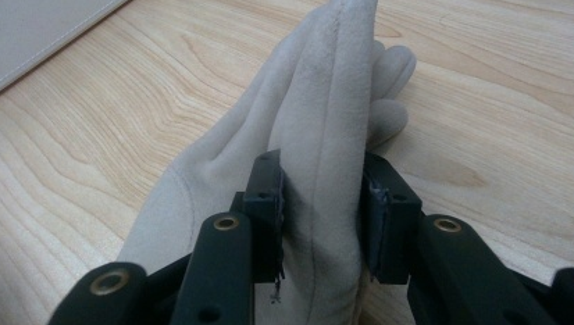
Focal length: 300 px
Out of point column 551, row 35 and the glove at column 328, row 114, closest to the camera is the glove at column 328, row 114.
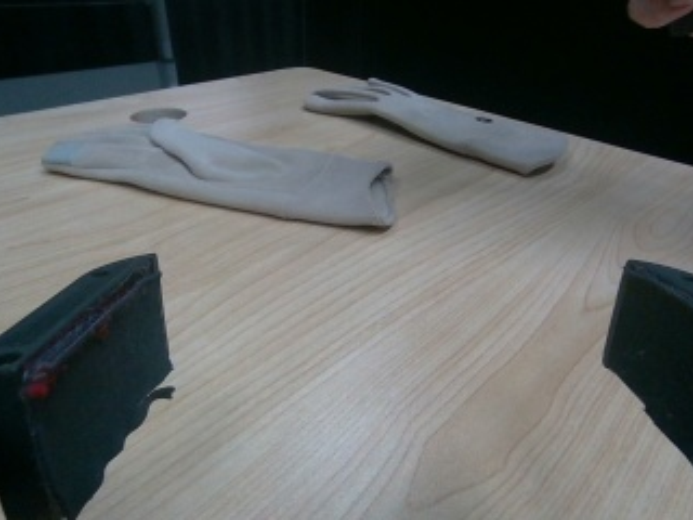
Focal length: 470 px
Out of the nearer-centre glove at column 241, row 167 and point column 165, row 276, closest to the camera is point column 165, row 276.
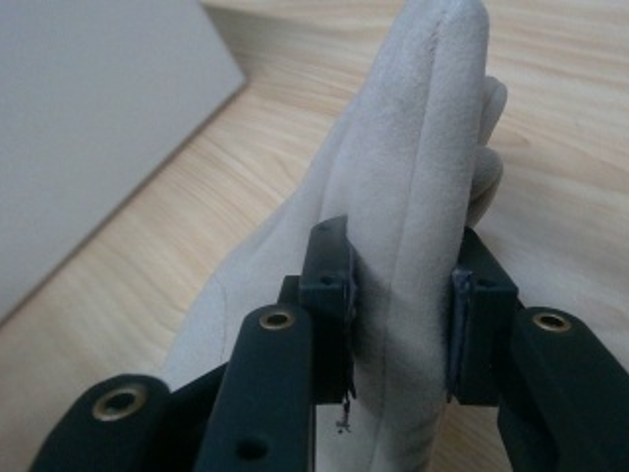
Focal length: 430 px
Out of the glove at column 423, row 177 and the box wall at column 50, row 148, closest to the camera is the glove.
